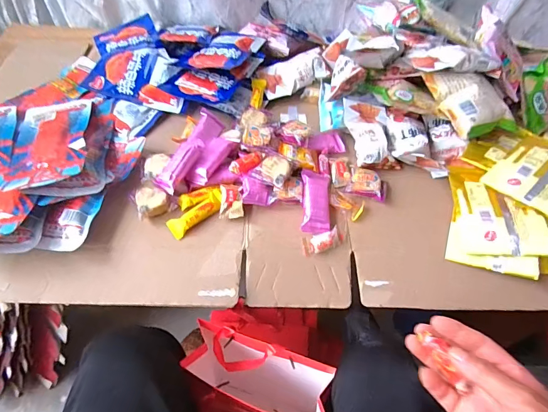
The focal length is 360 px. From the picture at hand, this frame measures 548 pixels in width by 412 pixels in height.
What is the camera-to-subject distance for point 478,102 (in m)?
0.51

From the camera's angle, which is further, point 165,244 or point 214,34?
point 214,34

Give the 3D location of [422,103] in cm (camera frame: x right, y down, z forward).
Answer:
(21.9, -15.1, 52.7)

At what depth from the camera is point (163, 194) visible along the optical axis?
19.03 inches

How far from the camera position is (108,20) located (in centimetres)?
75.9

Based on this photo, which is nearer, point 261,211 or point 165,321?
point 261,211

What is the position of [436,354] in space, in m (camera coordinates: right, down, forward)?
(0.148, 0.135, 0.325)

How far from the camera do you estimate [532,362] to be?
76.8 centimetres

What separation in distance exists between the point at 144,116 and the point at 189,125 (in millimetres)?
89

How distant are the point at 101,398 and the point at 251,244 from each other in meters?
0.23

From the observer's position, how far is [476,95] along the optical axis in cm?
51.1

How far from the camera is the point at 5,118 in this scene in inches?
21.74

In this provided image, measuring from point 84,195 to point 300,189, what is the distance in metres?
0.29

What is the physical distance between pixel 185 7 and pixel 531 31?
73.9cm

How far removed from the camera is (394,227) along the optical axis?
1.637ft

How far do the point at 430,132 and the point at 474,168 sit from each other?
88 mm

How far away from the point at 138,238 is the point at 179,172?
0.334 ft

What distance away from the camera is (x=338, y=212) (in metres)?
0.50

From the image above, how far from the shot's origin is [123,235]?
0.47 meters

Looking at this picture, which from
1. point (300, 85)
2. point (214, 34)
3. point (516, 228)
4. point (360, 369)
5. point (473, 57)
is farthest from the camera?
point (214, 34)

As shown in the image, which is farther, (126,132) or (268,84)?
(268,84)

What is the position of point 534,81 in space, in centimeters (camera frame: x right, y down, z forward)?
(41.3, -19.7, 56.7)

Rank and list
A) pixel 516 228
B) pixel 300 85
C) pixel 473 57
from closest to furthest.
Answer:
pixel 516 228 < pixel 473 57 < pixel 300 85
